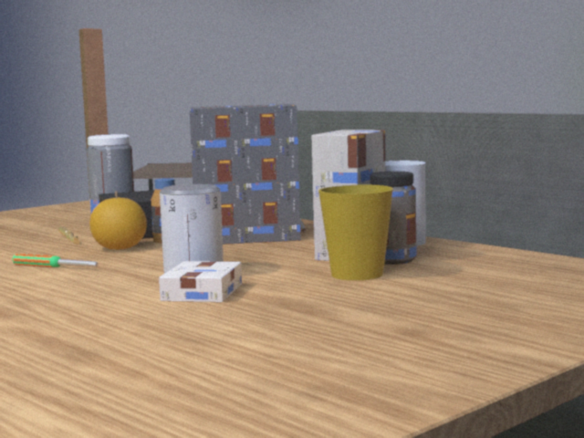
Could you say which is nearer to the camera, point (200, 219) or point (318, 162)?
point (200, 219)

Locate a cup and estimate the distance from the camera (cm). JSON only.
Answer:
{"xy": [356, 229], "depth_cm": 107.8}

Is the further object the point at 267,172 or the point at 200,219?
the point at 267,172

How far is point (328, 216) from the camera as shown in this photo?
3.580ft

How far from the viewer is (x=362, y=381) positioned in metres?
0.738

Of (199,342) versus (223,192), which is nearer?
(199,342)

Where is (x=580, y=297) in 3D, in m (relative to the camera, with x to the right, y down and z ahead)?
(0.308, 0.083, 0.988)

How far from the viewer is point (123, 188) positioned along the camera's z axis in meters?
1.551

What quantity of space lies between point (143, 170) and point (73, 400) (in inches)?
74.63

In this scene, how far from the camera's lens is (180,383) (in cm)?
74.7

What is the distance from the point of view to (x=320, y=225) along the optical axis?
121.2 centimetres

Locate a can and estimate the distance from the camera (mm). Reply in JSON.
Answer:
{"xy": [191, 224], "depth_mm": 1107}

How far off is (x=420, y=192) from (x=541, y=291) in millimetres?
317

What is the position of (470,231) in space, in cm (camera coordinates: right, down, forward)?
(32.2, 2.2, 167.5)

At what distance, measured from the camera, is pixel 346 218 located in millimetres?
1077

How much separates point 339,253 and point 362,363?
320mm

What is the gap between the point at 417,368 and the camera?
2.520 ft

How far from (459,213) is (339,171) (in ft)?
1.836

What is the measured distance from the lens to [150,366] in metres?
0.794
